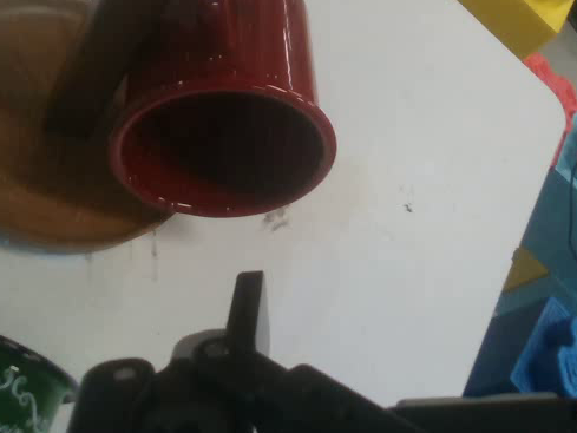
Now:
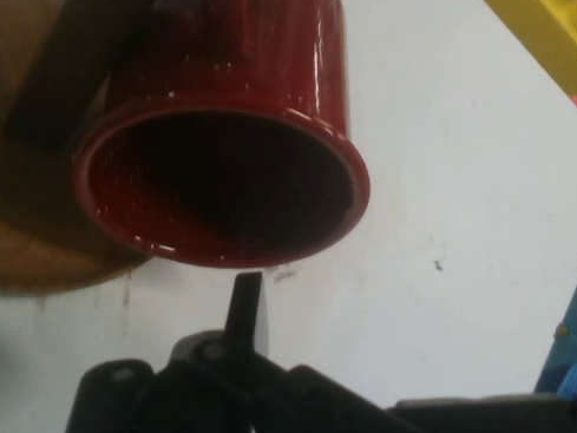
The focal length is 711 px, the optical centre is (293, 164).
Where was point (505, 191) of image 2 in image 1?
[463, 142]
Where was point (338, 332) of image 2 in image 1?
[327, 267]
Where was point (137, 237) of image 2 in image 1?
[160, 198]
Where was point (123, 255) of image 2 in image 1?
[149, 215]
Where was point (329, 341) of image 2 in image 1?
[321, 274]
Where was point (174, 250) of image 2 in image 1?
[190, 206]
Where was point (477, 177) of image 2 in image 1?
[437, 132]
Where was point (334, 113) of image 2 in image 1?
[304, 86]
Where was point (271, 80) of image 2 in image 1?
[253, 65]
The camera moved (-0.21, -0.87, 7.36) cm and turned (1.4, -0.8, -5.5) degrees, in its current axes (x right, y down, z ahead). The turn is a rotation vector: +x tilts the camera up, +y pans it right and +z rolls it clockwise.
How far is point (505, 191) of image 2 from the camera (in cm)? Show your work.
In image 1: (463, 142)
Lens distortion: small
With the camera's turn undone = (463, 142) rotated by (-1.4, 0.8, 5.5) degrees = (474, 176)
Parallax in x = 474 − 505 = -31 px
Pixels from centre = 474 − 293 = 181 px
Depth = (focal length × move right − pixels from centre × move ahead) / parallax = (711 × (-0.21) − 181 × 7.36) / (-31) = (-149.31 − 1332.16) / (-31) = -1481.47 / (-31) = 47.8 cm
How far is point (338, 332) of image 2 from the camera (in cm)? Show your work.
In image 1: (327, 267)
Lens distortion: small
With the camera's turn undone = (327, 267) rotated by (-1.4, 0.8, 5.5) degrees = (326, 288)
Parallax in y = 288 − 332 = -44 px
Pixels from centre = 288 − 164 = 124 px
Depth = (focal length × move down − pixels from centre × move ahead) / parallax = (711 × (-0.87) − 124 × 7.36) / (-44) = (-618.57 − 912.64) / (-44) = -1531.21 / (-44) = 34.8 cm
